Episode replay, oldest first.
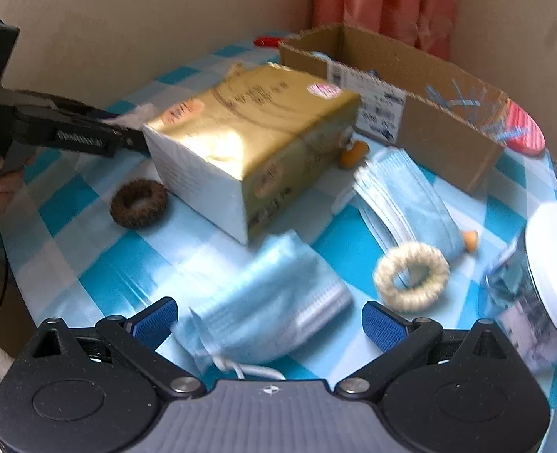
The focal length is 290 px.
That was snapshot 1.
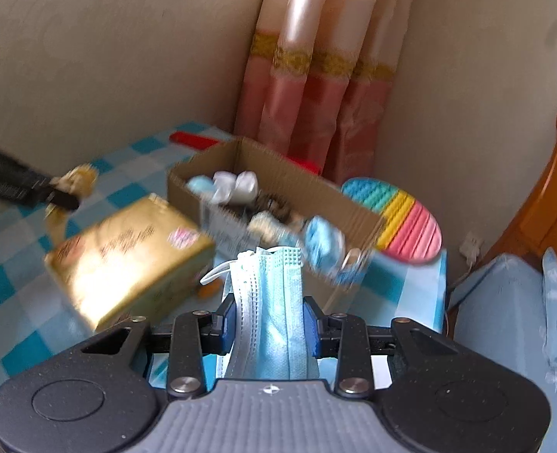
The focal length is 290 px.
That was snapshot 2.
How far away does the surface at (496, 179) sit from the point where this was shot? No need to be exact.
about 86 centimetres
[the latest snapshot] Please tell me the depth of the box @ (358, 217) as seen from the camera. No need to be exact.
about 35 centimetres
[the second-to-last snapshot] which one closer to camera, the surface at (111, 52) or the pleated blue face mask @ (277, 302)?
the pleated blue face mask @ (277, 302)
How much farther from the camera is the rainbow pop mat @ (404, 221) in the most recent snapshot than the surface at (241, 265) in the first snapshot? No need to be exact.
28 centimetres
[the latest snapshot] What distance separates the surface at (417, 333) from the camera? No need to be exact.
about 8 centimetres
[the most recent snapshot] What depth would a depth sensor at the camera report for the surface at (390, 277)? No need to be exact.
about 36 centimetres
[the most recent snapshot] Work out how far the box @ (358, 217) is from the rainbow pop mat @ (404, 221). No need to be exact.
about 16 centimetres
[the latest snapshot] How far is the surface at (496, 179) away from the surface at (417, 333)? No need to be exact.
about 113 centimetres
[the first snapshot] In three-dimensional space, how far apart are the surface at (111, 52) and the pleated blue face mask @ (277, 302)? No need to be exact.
about 37 centimetres
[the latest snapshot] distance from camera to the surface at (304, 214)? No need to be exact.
about 39 centimetres
